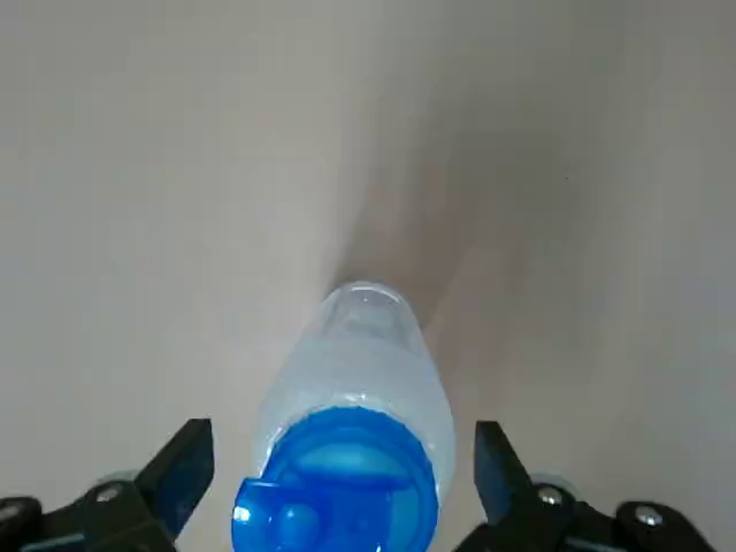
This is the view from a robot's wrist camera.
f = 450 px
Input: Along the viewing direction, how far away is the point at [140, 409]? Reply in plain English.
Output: Judging by eye, the point at [140, 409] is 39.6 centimeters from the camera.
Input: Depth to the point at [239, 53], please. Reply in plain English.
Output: From the viewpoint of this photo, the point at [239, 53] is 35.5 centimeters away.
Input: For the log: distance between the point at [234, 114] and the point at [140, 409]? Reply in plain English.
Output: The point at [140, 409] lies at a distance from the point at [234, 114] of about 27.0 centimeters.
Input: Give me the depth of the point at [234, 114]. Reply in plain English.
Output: The point at [234, 114] appears at a camera distance of 36.2 centimeters.
